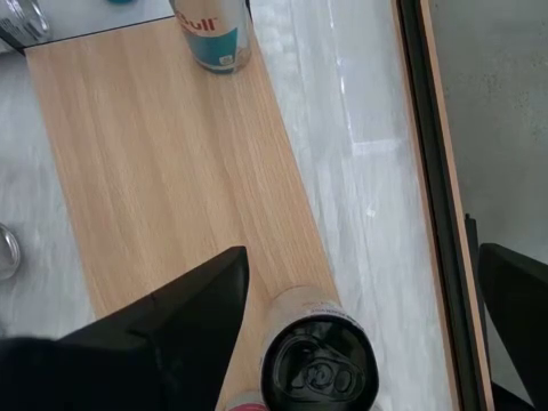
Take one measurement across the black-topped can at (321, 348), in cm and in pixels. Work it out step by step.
Actual size ≈ 4.8 cm
Edges: (264, 348), (371, 348)
Size in pixels = 371 - 264 = 107 px
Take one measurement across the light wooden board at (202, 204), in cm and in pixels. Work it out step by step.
Actual size ≈ 19.1 cm
Edges: (77, 238), (299, 179)
Size in pixels = √((299 - 77)² + (238 - 179)²) = 230 px
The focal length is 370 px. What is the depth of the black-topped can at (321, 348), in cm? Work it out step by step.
Depth = focal length · actual size / size in pixels = 370 · 4.8 / 107 = 16.6 cm
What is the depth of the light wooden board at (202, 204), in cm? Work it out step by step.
Depth = focal length · actual size / size in pixels = 370 · 19.1 / 230 = 30.7 cm
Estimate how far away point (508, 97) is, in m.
1.347
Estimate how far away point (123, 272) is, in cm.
30.7
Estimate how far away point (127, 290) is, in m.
0.305
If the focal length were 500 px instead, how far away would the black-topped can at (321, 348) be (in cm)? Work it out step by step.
Depth = focal length · actual size / size in pixels = 500 · 4.8 / 107 = 22.4 cm
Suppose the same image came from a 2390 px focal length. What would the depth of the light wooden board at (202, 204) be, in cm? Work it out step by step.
Depth = focal length · actual size / size in pixels = 2390 · 19.1 / 230 = 198.5 cm
